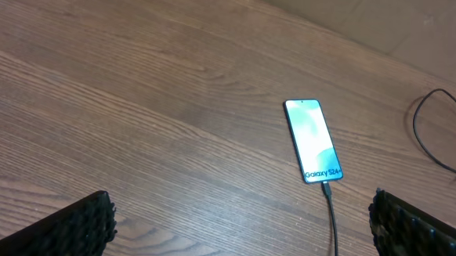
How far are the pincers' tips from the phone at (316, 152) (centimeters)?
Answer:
I'd put it at 38.2 centimeters.
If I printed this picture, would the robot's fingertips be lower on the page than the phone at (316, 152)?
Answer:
Yes.
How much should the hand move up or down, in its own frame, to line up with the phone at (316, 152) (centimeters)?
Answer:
Shift 18.2 centimeters down.
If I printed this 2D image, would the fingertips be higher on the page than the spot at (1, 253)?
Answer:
Yes.
